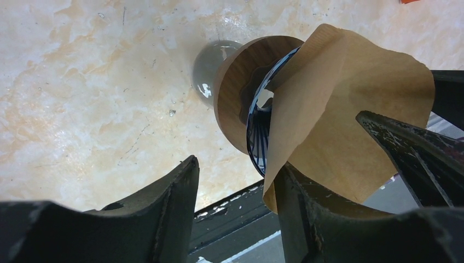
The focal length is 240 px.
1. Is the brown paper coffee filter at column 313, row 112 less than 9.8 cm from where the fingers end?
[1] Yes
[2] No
[1] Yes
